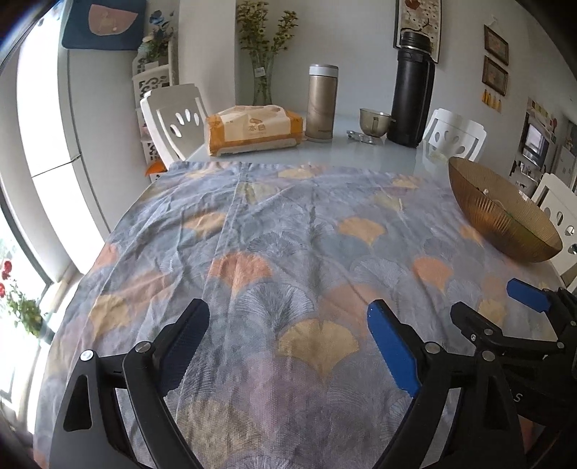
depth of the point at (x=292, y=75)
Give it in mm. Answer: 785 millimeters or so.
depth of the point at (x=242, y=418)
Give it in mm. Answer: 97 millimeters or so.
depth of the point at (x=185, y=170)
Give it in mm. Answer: 344 millimeters or so.
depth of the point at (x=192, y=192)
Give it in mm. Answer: 286 millimeters or so.
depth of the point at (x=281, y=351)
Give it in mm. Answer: 134 millimeters or so.
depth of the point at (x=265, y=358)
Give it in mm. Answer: 129 millimeters or so.
